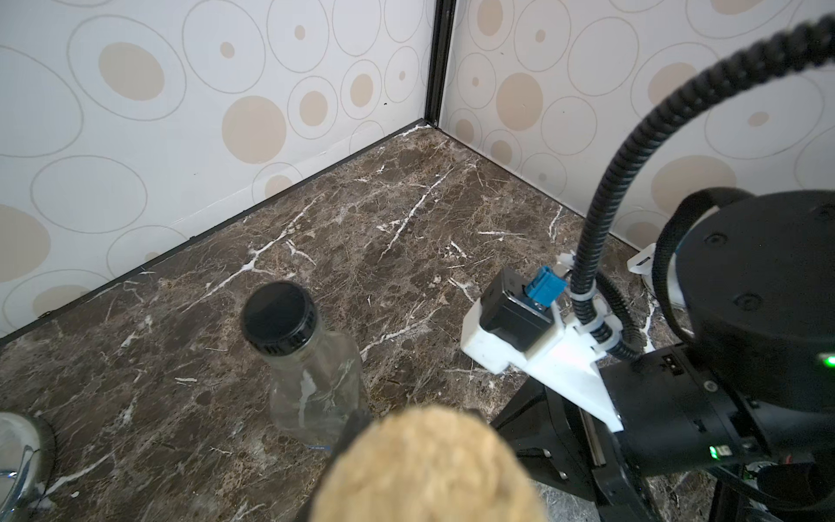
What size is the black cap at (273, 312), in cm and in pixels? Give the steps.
Actual size ≈ 2.9 cm
Edge pixels: (253, 292), (304, 343)
Size in pixels = √((304 - 253)² + (343 - 292)²) = 72 px
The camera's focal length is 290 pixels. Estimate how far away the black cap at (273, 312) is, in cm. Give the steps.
Distance = focal length × actual size / size in pixels = 290 × 2.9 / 72 = 11.7 cm
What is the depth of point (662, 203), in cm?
52.4
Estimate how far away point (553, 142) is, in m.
0.602
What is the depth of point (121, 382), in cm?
34.4
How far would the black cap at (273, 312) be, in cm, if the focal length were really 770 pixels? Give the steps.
Distance = focal length × actual size / size in pixels = 770 × 2.9 / 72 = 31.0 cm
